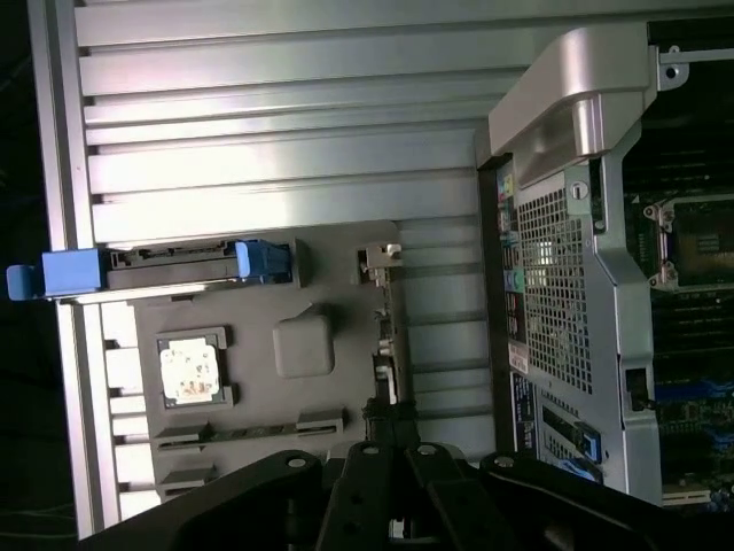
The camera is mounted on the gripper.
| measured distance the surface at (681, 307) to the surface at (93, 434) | 49 centimetres |
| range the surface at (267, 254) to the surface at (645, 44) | 21 centimetres |
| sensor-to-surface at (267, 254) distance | 24 centimetres |
